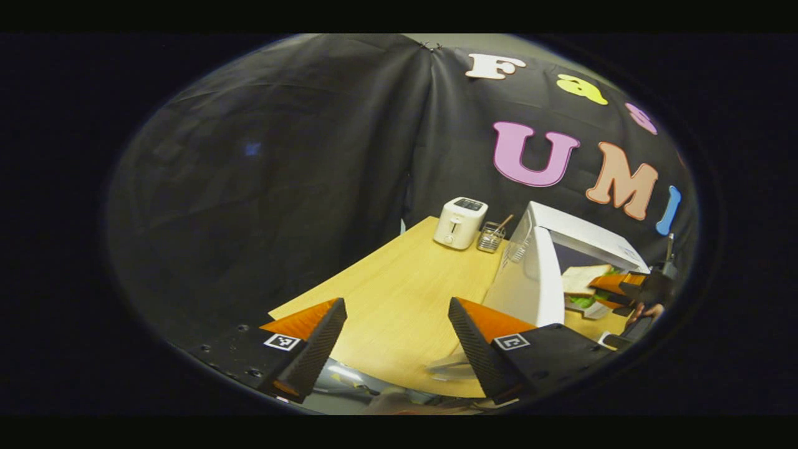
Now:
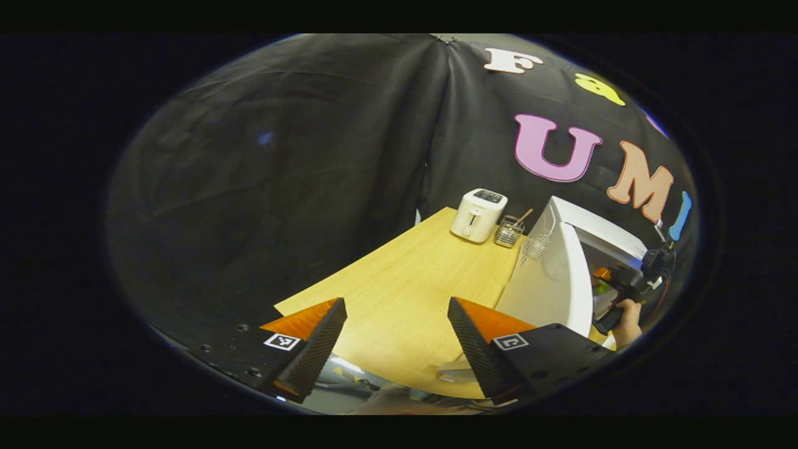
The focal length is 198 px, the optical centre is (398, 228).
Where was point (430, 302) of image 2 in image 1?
[415, 308]
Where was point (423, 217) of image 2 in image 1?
[407, 226]
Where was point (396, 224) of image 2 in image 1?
[382, 235]
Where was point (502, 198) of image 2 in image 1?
[483, 205]
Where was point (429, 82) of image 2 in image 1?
[411, 93]
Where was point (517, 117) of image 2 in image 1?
[496, 125]
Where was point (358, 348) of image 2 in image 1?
[352, 350]
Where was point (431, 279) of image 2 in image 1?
[416, 285]
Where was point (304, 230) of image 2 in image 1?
[292, 241]
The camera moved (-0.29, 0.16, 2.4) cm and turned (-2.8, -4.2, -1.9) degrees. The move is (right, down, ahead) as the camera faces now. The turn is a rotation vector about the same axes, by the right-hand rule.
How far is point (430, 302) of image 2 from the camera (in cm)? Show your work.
Match in image 1: (415, 308)
Lens distortion: too large to triangulate
Depth ≈ 37.0 cm
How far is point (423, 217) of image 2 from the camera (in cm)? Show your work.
Match in image 1: (407, 226)
Lens distortion: small
Corrected for the turn = (407, 226) rotated by (2.8, 4.2, 1.9) degrees = (422, 217)
Shift in x = 422 - 423 = -1 px, too small to triangulate
Depth ≈ 92.5 cm
